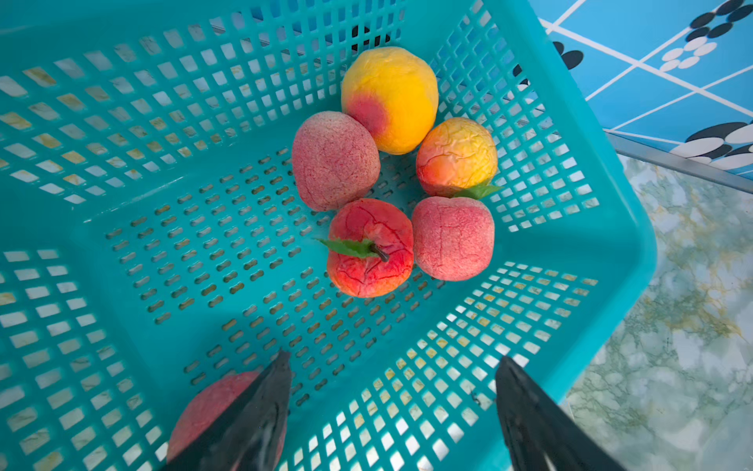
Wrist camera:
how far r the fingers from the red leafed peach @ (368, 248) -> around 3.4 inches
